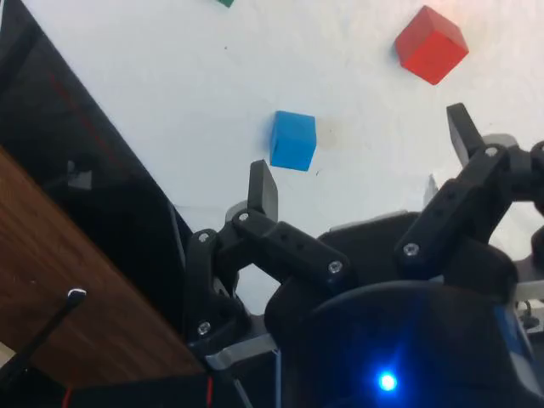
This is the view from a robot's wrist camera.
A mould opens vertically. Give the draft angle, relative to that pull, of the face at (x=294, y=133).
About 2 degrees
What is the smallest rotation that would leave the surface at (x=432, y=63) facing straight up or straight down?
About 0 degrees
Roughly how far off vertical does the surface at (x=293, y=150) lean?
About 85 degrees
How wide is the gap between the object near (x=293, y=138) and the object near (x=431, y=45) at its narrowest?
About 5.1 inches
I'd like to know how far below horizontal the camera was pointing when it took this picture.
About 40 degrees
